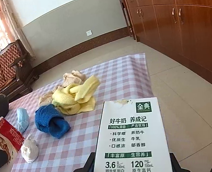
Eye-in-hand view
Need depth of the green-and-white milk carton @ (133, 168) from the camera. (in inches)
3.2 inches.
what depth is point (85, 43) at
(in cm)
259.6 centimetres.
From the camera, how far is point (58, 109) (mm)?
322 millimetres.
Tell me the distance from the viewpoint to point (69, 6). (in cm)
222.3 centimetres.
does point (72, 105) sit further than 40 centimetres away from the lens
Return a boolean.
False
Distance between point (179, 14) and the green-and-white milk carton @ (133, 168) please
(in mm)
1129 millimetres.
